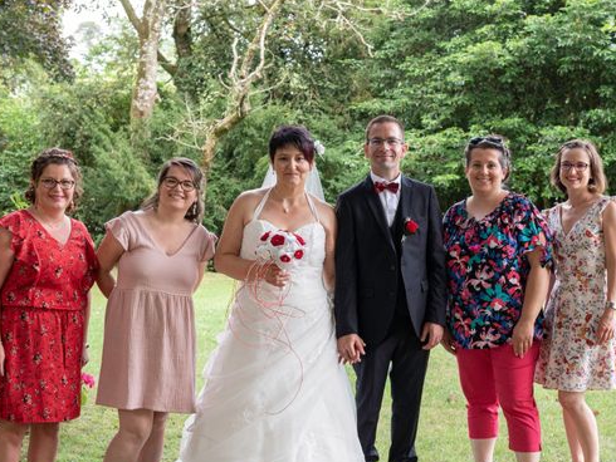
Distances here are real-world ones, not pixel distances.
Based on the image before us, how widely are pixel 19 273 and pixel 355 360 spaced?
1.61 meters

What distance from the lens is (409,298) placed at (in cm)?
418

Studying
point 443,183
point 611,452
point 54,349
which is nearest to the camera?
point 54,349

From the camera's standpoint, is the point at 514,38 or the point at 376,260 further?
the point at 514,38

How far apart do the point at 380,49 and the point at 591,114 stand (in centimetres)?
541

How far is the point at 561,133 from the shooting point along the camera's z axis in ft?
58.0

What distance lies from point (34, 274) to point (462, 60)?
15.7 meters

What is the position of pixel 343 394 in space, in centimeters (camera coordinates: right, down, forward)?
(18, 81, 420)

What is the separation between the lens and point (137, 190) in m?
18.6

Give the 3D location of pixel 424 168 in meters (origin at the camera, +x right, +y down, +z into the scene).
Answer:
(2.58, -1.38, 18.98)

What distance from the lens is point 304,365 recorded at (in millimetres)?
4118

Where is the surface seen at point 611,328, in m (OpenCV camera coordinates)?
(1.57, 0.50, 4.38)

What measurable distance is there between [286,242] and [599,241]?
5.50 feet

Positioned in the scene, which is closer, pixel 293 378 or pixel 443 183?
pixel 293 378

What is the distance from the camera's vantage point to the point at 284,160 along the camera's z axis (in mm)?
4123

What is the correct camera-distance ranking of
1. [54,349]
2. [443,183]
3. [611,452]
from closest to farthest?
1. [54,349]
2. [611,452]
3. [443,183]

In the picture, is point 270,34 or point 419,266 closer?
point 419,266

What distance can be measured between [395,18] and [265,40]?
3042 mm

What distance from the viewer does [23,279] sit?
151 inches

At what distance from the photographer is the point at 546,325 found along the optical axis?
458 cm

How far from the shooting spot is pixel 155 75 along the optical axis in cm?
1922

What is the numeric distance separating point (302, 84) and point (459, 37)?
3.79m

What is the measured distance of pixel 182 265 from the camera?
403cm
